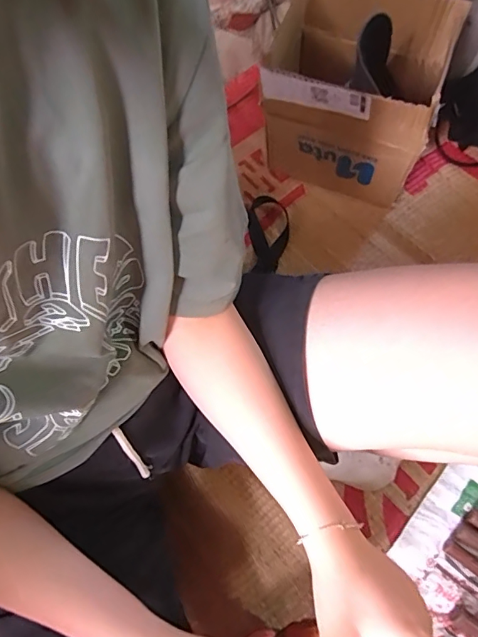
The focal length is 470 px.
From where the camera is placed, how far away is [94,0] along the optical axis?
188mm

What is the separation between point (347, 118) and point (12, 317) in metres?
0.54

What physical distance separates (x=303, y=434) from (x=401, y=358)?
104mm

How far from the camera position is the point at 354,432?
362 mm

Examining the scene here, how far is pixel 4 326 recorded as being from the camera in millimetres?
252

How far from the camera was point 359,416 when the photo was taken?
0.36m

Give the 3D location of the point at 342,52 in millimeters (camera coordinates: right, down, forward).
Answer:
(157, -405, 721)

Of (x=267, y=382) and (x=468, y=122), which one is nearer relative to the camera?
(x=267, y=382)

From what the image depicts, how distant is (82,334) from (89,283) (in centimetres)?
4.2

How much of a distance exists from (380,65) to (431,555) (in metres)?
0.68

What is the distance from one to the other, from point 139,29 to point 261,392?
0.871 ft

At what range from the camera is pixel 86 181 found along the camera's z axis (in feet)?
0.77

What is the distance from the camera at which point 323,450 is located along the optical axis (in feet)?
1.28

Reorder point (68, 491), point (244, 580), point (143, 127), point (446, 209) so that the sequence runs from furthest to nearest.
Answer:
point (446, 209), point (244, 580), point (68, 491), point (143, 127)

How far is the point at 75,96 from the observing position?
209 millimetres

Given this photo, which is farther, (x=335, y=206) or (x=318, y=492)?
(x=335, y=206)

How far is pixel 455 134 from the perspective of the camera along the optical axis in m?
0.84

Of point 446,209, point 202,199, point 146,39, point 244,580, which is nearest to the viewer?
point 146,39

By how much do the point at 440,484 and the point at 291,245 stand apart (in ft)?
1.34

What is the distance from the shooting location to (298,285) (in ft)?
1.38

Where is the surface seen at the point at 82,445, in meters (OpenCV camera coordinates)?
(-0.123, 0.100, 0.365)

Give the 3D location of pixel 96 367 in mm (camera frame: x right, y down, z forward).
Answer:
(-99, 34, 326)

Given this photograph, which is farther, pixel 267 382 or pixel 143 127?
pixel 267 382
